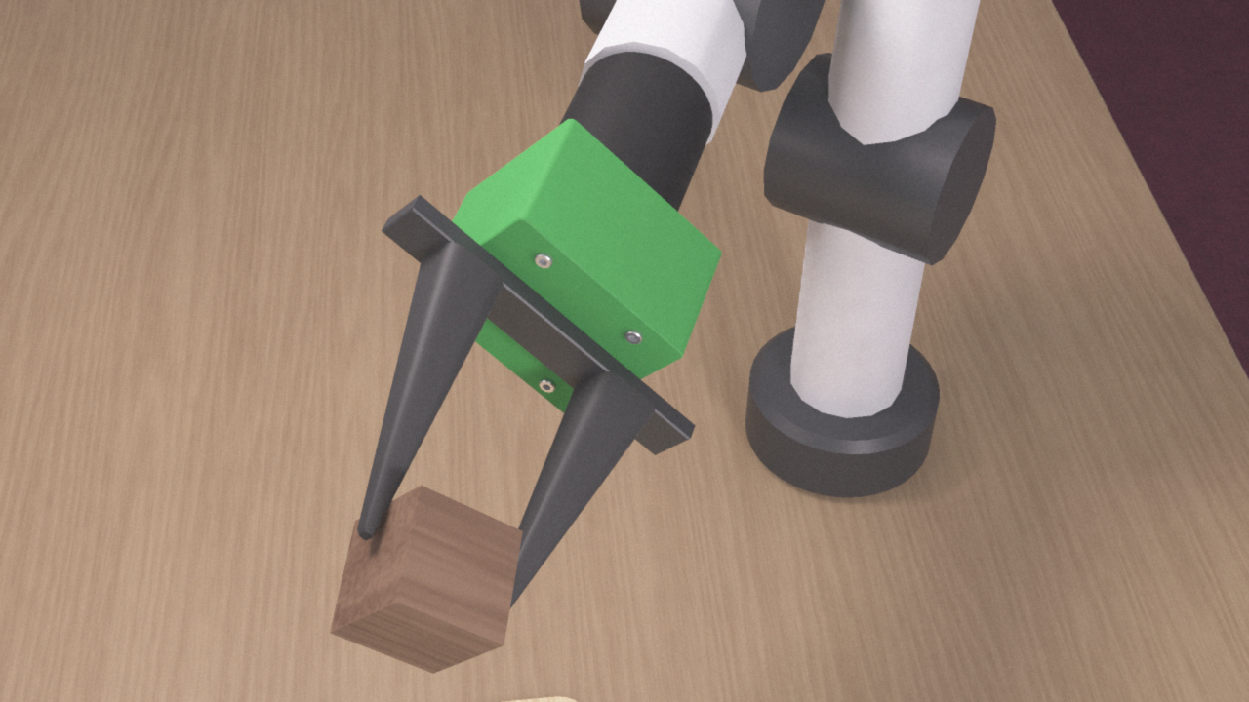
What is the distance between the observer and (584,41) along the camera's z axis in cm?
95.6

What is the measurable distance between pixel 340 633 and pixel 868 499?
34.8cm

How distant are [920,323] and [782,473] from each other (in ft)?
0.414

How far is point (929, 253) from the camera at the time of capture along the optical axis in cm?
61.5

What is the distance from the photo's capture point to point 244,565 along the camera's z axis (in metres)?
0.681

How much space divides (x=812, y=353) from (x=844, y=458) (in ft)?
0.151

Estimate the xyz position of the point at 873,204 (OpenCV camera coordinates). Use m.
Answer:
(0.090, -0.053, 0.609)

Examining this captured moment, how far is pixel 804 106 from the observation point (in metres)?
0.615

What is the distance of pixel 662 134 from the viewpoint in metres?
0.502

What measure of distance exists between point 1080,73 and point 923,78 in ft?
1.287

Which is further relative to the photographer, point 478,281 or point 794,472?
point 794,472

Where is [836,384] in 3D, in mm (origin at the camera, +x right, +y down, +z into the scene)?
(87, 14, 687)

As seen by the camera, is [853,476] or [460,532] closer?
[460,532]

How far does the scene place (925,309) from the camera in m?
0.800

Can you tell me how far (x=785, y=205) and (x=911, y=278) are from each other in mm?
59

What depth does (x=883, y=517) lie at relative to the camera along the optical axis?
2.317 feet

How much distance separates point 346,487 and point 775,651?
194mm

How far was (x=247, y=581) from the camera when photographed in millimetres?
675

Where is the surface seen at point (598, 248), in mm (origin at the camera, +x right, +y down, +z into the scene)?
(-7, -28, 460)

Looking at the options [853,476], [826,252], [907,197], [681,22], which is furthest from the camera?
[853,476]

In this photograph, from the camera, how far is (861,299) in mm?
653

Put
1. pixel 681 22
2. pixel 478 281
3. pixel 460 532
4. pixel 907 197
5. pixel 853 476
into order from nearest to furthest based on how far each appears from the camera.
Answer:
pixel 460 532, pixel 478 281, pixel 681 22, pixel 907 197, pixel 853 476
